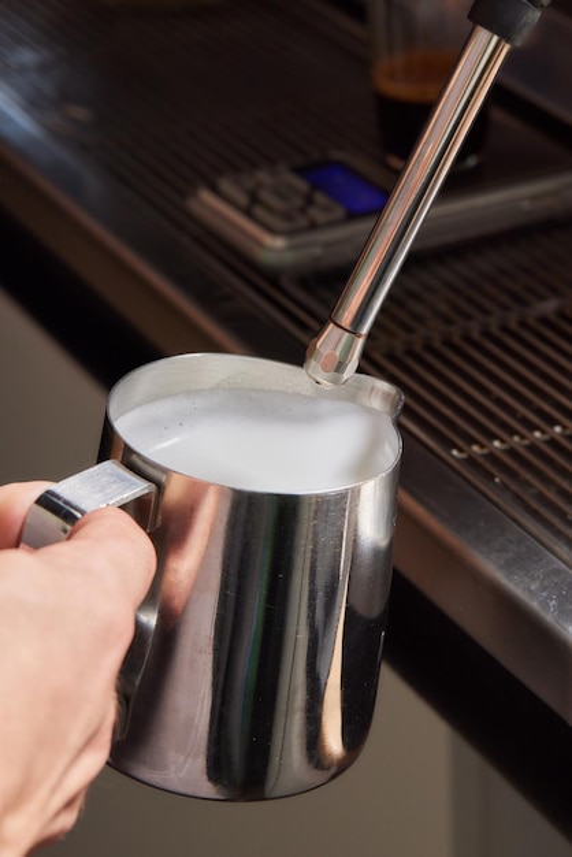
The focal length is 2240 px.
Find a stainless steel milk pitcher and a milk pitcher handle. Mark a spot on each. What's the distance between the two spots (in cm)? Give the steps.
Stainless steel milk pitcher: pixel (245, 597), depth ≈ 61.0 cm
Milk pitcher handle: pixel (70, 512), depth ≈ 58.6 cm
Difference across the image ≈ 5.1 cm
Depth difference = 61.0 - 58.6 = 2.4 cm
Straight-line distance = √(difference across the image² + depth difference²) = √(5.1² + 2.4²) = 5.6 cm
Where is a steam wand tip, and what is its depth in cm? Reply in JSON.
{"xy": [334, 355], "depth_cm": 65.3}
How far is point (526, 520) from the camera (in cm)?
74.7
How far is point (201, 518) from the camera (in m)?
0.604
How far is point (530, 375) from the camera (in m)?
0.840
